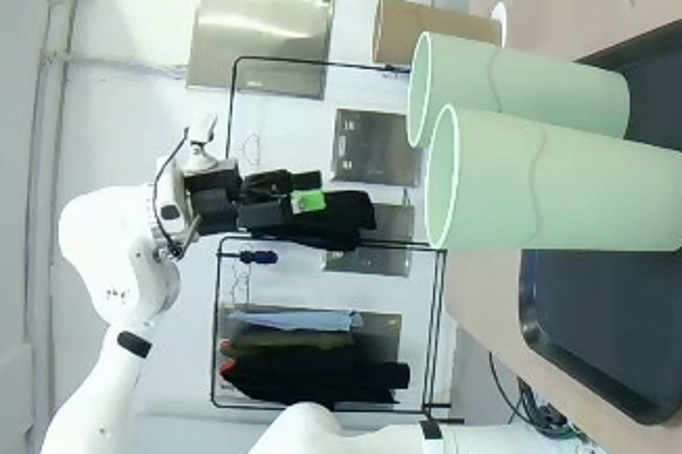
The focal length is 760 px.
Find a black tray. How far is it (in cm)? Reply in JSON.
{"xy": [616, 319], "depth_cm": 55.9}
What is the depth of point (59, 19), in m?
3.774
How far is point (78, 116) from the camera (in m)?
4.047
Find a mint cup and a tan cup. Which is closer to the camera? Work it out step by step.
Mint cup: pixel (513, 183), depth ~ 41.6 cm
Tan cup: pixel (392, 15), depth ~ 88.8 cm
Depths: 41.6 < 88.8
Closer: mint cup
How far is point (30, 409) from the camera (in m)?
3.881
